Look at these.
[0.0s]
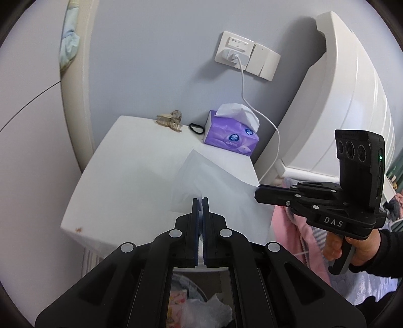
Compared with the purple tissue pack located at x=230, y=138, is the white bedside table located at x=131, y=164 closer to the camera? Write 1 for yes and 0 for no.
1
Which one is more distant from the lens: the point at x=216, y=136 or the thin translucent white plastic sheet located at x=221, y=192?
the point at x=216, y=136
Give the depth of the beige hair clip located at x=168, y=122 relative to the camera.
~38.3 centimeters
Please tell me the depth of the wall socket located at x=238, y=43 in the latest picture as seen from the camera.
~27.5 centimeters
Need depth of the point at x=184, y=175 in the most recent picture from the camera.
~15.6 centimeters
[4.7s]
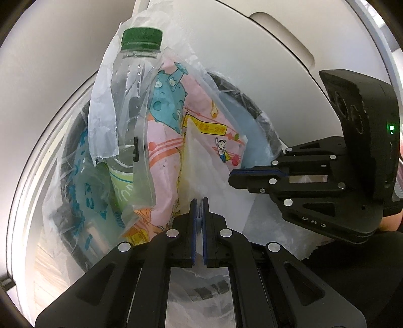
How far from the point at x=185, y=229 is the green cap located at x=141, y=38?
~12.2 centimeters
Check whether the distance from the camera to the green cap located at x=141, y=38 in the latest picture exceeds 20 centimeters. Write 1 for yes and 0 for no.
0
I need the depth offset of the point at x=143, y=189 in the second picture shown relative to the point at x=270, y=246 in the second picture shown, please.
~3.3 centimeters
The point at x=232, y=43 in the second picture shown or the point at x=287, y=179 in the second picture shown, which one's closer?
the point at x=287, y=179 in the second picture shown
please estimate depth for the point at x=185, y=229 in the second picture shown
~7.9 centimeters
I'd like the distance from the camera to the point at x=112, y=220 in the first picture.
~19.0 centimeters
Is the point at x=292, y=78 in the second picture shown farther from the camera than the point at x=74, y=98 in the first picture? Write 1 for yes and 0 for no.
0
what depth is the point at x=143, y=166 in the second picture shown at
~9.1 centimeters
